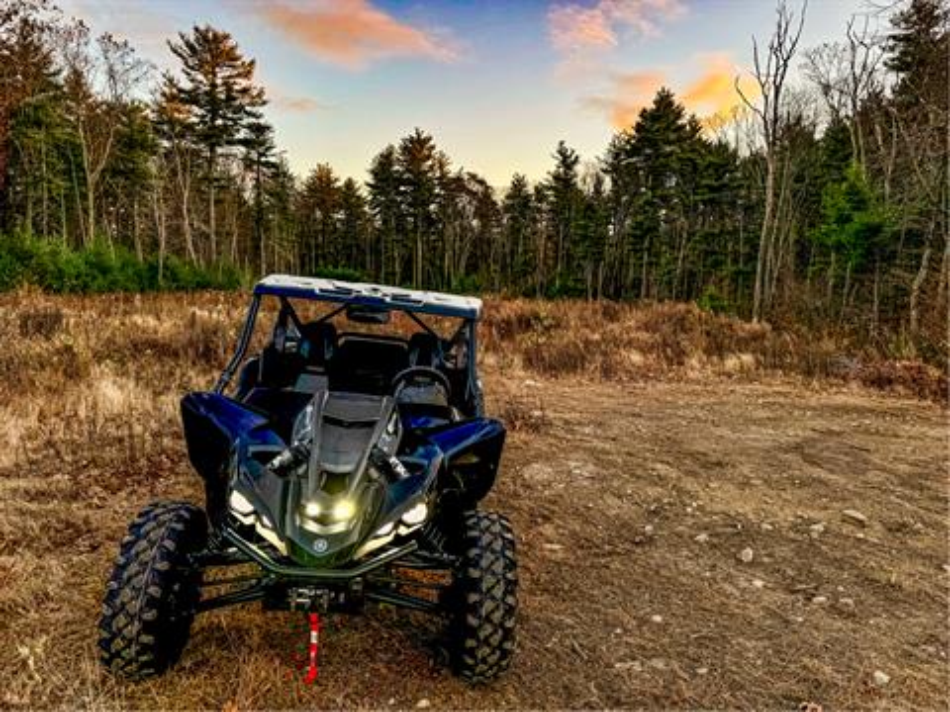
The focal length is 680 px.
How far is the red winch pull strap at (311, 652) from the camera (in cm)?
280.3
